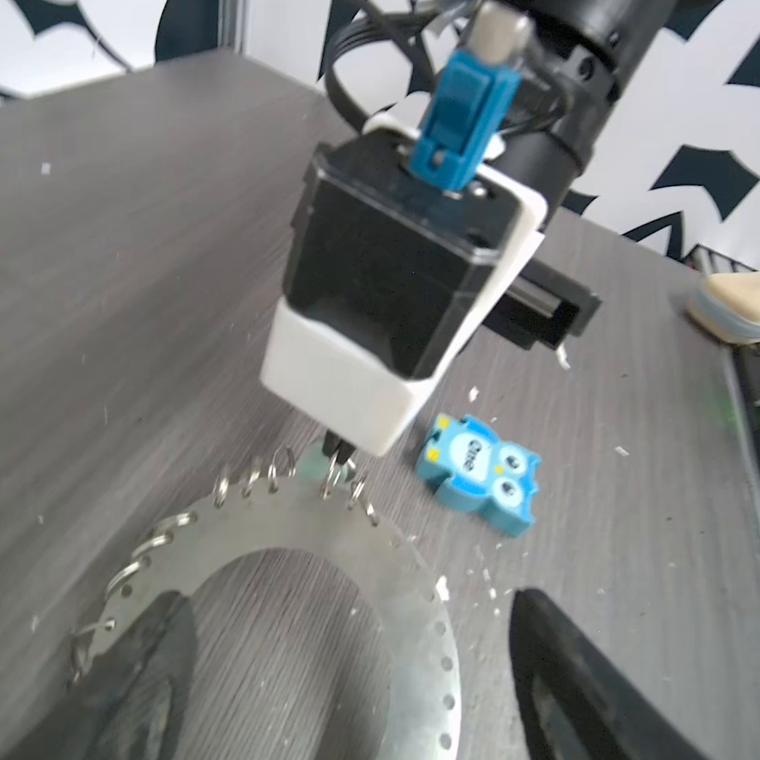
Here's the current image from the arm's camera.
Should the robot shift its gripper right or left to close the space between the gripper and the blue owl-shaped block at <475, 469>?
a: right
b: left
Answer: a
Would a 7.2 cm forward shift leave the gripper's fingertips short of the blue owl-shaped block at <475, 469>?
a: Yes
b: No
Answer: a
